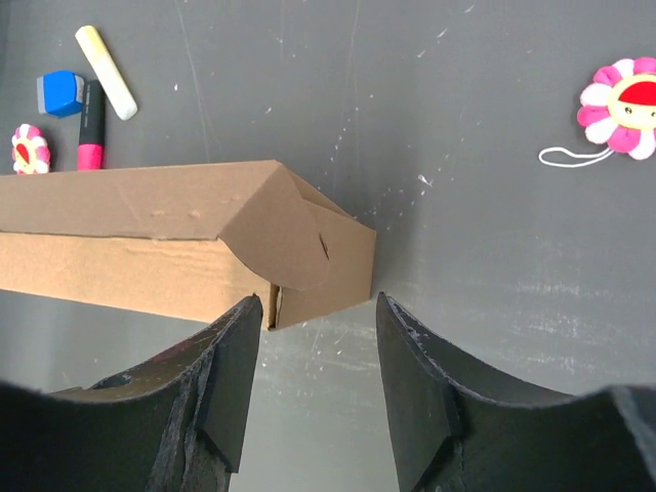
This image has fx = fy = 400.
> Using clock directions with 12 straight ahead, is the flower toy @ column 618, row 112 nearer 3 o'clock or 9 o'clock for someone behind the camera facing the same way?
3 o'clock.
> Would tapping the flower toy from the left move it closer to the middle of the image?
No.
